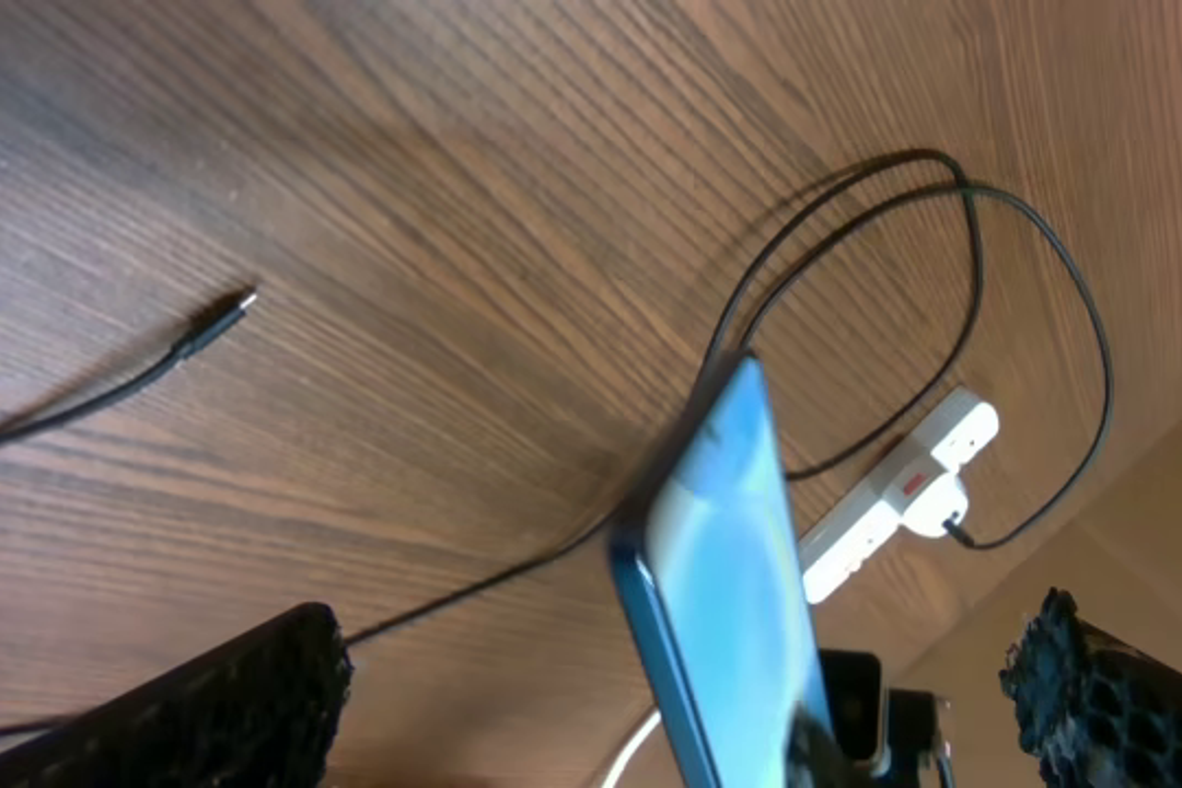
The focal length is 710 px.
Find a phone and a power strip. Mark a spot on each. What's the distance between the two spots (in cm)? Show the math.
Phone: pixel (705, 565), depth ≈ 13.2 cm
Power strip: pixel (909, 493), depth ≈ 50.4 cm
Offset across the image ≈ 15.4 cm
Depth offset = 50.4 − 13.2 = 37.2 cm
Total distance = √(offset across the image² + depth offset²) = √(15.4² + 37.2²) = 40.3 cm
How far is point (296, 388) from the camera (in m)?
0.29
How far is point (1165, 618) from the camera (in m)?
0.74
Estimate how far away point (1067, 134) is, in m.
0.43
